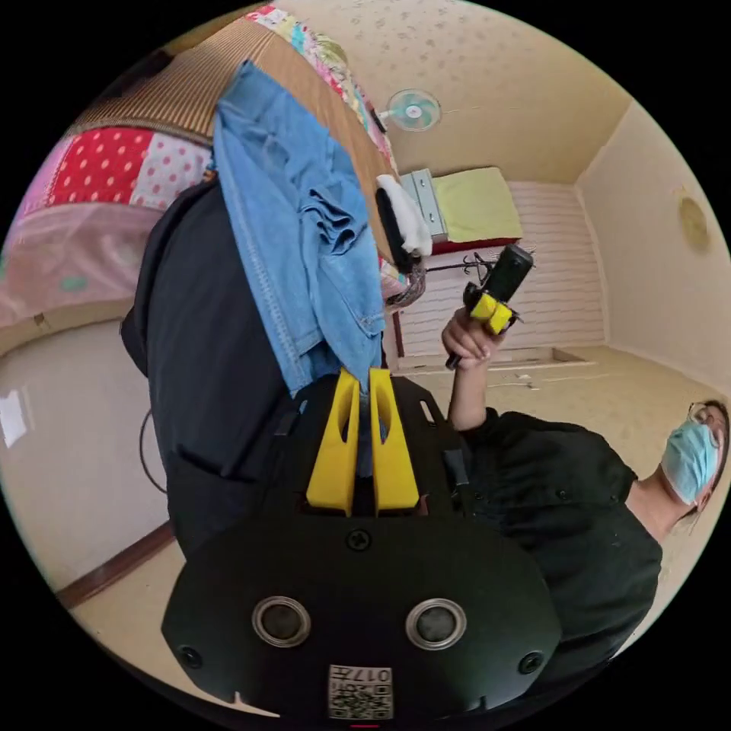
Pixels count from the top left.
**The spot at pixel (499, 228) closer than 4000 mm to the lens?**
yes

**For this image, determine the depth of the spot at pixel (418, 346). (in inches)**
104.4 in

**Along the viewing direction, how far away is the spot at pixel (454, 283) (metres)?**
2.216 m

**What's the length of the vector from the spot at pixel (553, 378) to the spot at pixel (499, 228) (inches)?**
61.3 in

